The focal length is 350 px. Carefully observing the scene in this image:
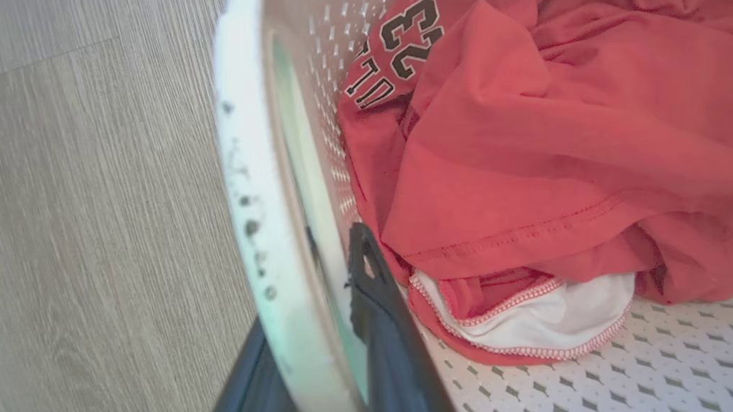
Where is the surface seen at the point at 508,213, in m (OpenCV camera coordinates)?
(0.061, 0.003, 0.154)

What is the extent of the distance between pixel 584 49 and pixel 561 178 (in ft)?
0.21

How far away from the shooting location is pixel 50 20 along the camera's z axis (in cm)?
24.7

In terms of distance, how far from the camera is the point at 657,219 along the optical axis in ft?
0.52

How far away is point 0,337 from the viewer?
0.834 feet

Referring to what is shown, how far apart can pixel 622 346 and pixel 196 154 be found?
292 millimetres

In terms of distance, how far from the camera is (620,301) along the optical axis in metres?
0.18

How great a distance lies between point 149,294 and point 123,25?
21.4 cm

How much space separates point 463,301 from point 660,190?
3.69 inches

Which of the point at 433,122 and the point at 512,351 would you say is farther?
the point at 512,351

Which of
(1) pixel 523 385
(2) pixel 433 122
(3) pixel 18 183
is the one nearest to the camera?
(2) pixel 433 122

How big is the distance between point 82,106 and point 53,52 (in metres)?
0.05

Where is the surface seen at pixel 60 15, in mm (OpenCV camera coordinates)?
(-246, -153, 248)

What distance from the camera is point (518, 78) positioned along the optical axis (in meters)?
0.13

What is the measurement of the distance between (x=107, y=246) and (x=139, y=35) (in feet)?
0.55

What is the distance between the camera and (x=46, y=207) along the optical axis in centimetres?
25.1

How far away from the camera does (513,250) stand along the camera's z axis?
159 millimetres

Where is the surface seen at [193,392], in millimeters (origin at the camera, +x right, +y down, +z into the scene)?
(-137, 148, 270)

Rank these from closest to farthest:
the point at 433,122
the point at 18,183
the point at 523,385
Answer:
the point at 433,122
the point at 523,385
the point at 18,183

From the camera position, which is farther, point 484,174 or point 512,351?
point 512,351

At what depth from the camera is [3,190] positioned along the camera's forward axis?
0.25 metres

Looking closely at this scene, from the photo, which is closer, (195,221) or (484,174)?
(484,174)

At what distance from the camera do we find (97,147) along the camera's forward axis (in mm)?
252
